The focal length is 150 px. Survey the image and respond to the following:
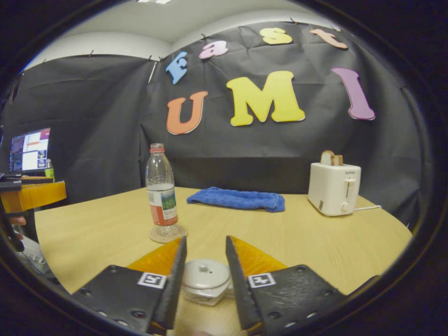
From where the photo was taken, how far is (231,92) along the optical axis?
0.72m

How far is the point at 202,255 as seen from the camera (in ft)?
0.73

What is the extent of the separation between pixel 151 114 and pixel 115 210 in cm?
90.0

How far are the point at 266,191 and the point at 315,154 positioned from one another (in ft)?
0.96

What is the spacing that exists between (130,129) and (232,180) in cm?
92.7

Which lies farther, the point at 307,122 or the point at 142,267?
the point at 307,122

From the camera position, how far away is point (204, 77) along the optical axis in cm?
80.9

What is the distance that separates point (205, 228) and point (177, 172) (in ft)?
1.96

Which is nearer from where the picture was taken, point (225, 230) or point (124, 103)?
point (225, 230)

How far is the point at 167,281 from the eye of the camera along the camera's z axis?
5.6cm

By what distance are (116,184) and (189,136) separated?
689mm

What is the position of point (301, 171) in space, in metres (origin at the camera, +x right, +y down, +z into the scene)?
(0.337, 0.014, 0.578)

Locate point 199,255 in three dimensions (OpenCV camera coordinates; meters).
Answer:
(-0.040, 0.179, 0.225)

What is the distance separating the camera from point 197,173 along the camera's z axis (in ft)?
2.64

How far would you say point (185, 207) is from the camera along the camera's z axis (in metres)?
0.50

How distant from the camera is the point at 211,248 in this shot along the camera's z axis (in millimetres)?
248

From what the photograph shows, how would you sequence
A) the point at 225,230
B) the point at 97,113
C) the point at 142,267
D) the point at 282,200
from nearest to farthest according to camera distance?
the point at 142,267, the point at 225,230, the point at 282,200, the point at 97,113

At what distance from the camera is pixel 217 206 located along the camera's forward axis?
1.663ft

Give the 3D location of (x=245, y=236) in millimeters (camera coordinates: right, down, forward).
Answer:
(51, 172, 302)

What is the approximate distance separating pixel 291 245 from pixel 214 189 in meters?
0.43

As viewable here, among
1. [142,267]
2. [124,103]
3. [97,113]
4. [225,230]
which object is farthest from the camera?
[124,103]

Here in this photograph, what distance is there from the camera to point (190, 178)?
828 millimetres
